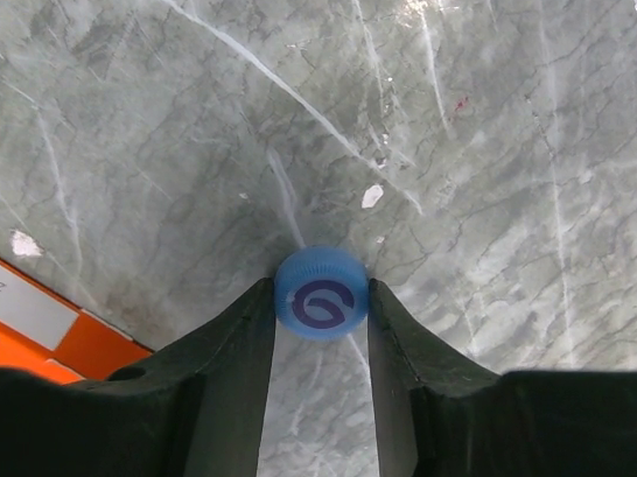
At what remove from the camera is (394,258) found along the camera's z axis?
0.485ft

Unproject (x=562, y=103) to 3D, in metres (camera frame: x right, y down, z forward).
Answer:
(0.068, -0.038, 0.124)

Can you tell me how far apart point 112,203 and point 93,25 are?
4.8 cm

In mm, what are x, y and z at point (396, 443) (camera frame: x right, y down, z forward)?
(13, 35, 77)

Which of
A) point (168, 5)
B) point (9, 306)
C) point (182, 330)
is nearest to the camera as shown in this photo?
point (168, 5)

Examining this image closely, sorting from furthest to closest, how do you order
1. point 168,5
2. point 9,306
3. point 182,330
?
point 182,330
point 9,306
point 168,5

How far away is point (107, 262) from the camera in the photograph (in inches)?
5.74

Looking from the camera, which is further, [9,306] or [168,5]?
[9,306]

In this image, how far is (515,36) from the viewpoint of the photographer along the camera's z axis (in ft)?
0.38

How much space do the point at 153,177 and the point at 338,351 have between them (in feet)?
0.28

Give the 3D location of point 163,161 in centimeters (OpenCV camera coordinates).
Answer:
(-4.3, -2.2, 13.0)

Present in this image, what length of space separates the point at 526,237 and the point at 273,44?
0.318 ft

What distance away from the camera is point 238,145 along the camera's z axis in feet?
0.42

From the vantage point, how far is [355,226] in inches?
5.58

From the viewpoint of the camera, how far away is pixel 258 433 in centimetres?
12.5

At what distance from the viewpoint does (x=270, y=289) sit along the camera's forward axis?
0.14 m

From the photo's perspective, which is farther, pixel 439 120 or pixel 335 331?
pixel 335 331

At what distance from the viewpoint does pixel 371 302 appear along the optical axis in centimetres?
13.1

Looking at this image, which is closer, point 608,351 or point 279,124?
point 279,124

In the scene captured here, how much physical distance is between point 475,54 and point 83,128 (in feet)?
0.35

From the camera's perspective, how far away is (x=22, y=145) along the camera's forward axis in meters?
0.13

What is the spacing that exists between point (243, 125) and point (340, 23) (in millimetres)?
36

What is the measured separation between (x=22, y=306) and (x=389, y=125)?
119 mm
